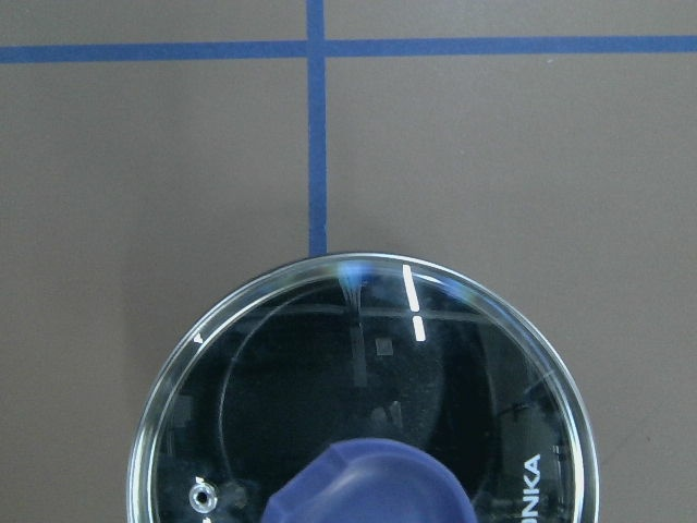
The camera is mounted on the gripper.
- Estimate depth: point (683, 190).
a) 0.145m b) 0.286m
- b
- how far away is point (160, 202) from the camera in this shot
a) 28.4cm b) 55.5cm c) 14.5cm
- a
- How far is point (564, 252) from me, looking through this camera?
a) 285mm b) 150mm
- a
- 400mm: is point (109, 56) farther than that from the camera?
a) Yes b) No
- b
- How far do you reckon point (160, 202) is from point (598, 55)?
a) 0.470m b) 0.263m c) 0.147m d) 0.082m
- b
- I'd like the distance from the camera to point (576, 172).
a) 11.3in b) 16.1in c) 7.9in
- a
